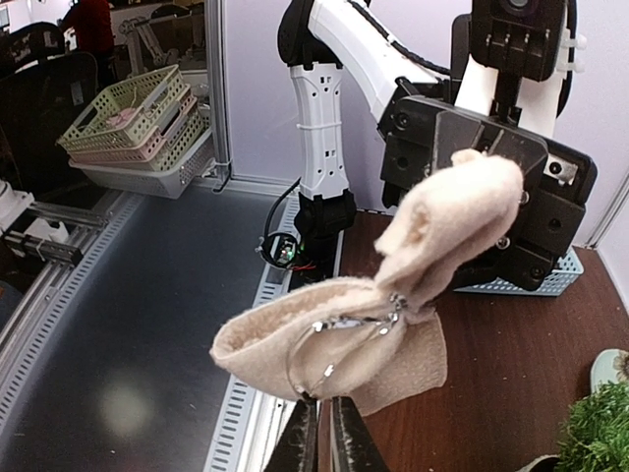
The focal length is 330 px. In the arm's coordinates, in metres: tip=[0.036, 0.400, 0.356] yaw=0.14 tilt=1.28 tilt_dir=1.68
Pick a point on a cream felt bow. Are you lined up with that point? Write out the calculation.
Cream felt bow: at (455, 215)
Spot straight below the gripper: (324, 412)
Gap right in the image ≈ 0.019 m
Gap up in the image ≈ 0.011 m
Image right, in the arm's axes = (cos(yaw), sin(yaw)) = (cos(0.14), sin(0.14)) = (0.990, 0.140)
Image up, in the arm's axes = (-sin(yaw), cos(yaw)) = (-0.140, 0.990)
Move = gap right × image right + gap up × image up = 0.019 × (0.990, 0.140) + 0.011 × (-0.140, 0.990) = (0.017, 0.014) m
Target = tip + move = (0.036, 0.400) + (0.017, 0.014) = (0.053, 0.414) m
Distance to move = √(0.017² + 0.014²) = 0.022 m
Lined up (within 0.02 m)? 0.022 ≥ 0.02, so no
